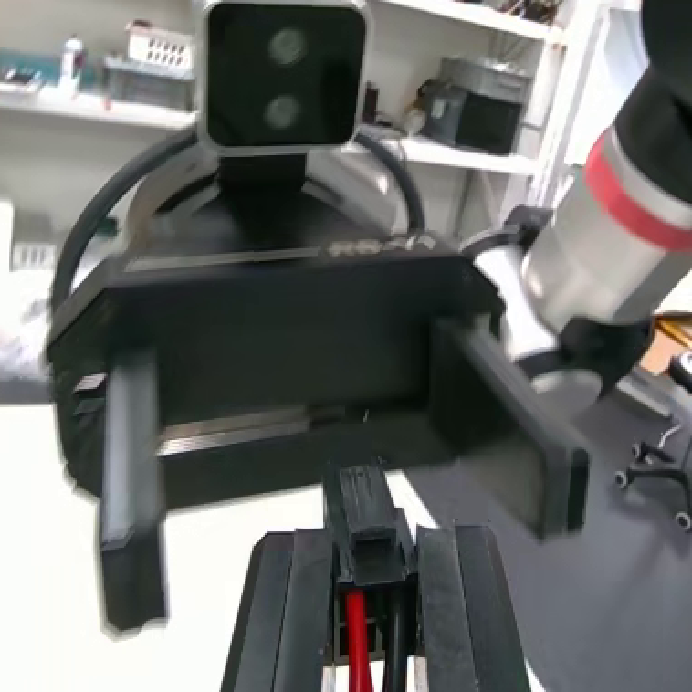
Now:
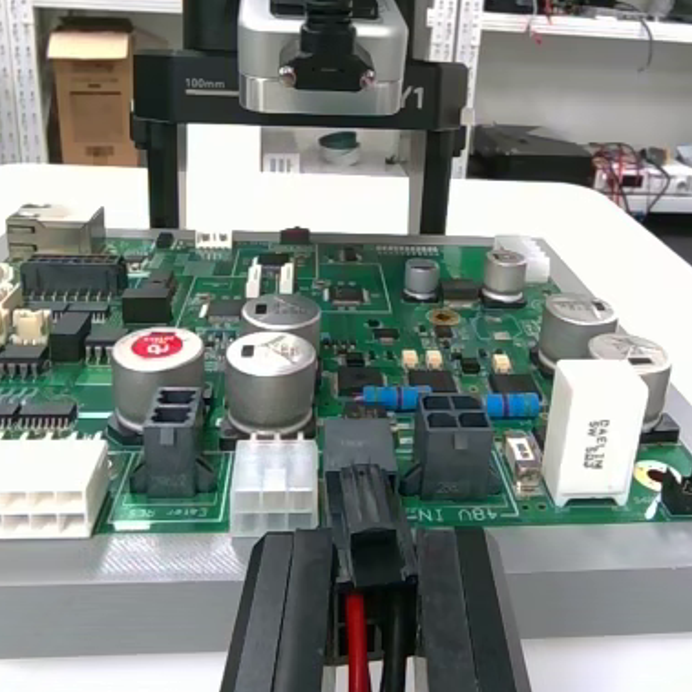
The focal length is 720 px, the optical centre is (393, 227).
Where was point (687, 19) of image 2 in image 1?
[435, 138]
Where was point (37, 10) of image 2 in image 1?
out of view
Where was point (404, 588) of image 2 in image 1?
on the gripper
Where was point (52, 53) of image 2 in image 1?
out of view
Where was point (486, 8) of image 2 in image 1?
hidden
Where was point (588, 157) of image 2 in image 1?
hidden
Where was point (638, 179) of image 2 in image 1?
hidden
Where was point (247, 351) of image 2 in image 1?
out of view
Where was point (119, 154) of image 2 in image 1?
out of view
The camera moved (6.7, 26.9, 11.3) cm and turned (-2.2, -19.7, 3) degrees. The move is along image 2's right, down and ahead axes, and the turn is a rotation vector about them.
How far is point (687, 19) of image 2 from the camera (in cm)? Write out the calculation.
In image 1: (435, 138)
Lens distortion: small
Without the rotation = (435, 138) rotated by (2.2, 19.7, -3) degrees = (694, 92)
Parallax in y = 92 - 19 = 73 px
Pixels from centre = 92 - 227 = -135 px
Depth = (focal length × move down - pixels from centre × move ahead) / parallax = (720 × 26.9 - (-135) × 11.3) / 73 = (19368 - (-1525.5)) / 73 = 20893.5 / 73 = 286.2 cm
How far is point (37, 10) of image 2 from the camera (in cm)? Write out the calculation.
In image 1: out of view, so can't triangulate
Estimated depth ≈ 230.0 cm
